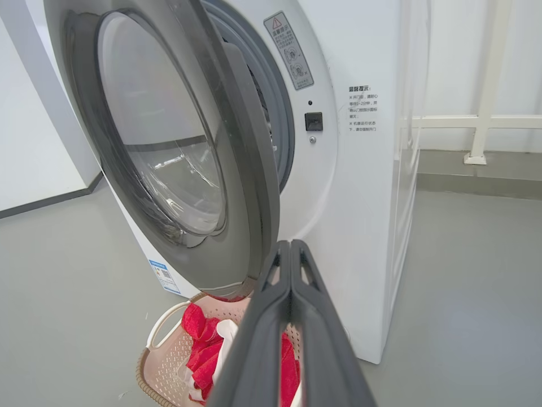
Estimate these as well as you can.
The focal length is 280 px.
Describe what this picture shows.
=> A gripper points toward a white front-loading washing machine with its round door open, above a pinkish basket holding red and white cloth on a grey floor.
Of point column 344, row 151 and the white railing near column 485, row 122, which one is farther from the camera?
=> white railing near column 485, row 122
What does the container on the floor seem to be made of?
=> Plastic
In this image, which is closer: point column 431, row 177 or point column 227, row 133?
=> point column 227, row 133
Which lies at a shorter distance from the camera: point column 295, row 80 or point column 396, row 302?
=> point column 295, row 80
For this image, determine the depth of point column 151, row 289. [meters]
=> 0.869
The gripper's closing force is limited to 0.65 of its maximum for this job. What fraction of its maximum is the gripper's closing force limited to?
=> 0.65 of maximum
